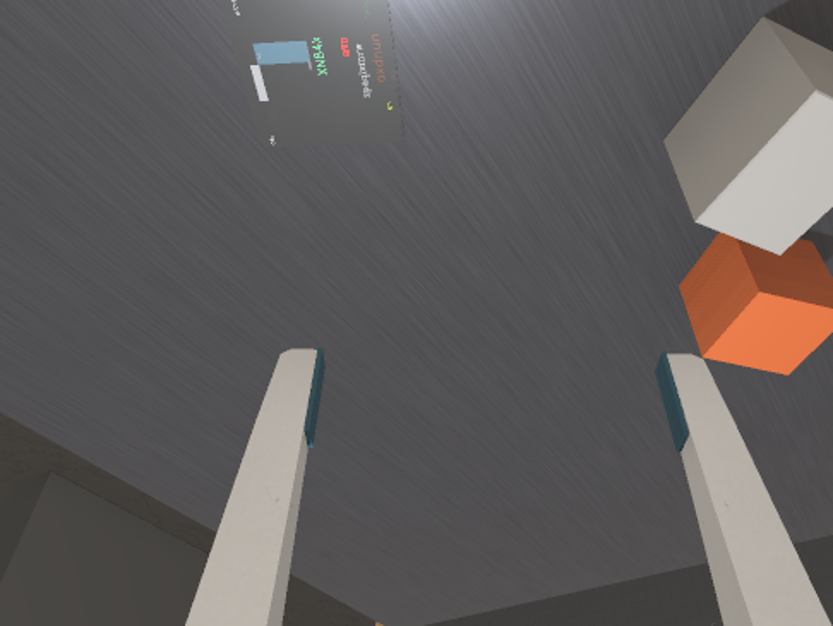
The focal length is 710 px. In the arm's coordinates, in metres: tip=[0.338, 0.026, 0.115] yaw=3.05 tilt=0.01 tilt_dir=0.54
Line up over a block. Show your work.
Block: pixel (779, 138)
Going straight down, the gripper lands at: (472, 6)
Gap right in the picture ≈ 0.089 m
Gap up in the picture ≈ -0.016 m
Picture right, in the arm's axes = (cos(yaw), sin(yaw)) = (cos(3.05), sin(3.05)) = (-0.996, 0.091)
Picture up, in the arm's axes = (-sin(yaw), cos(yaw)) = (-0.091, -0.996)
Move = gap right * picture right + gap up * picture up = 0.089 * (-0.996, 0.091) + (-0.016) * (-0.091, -0.996) = (-0.087, 0.024) m
Target = tip + move = (0.338, 0.026) + (-0.087, 0.024) = (0.251, 0.050) m
Length of the move = sqrt((-0.087)^2 + 0.024^2) = 0.090 m
Already lined up (within 0.02 m)? 0.090 >= 0.02, so no
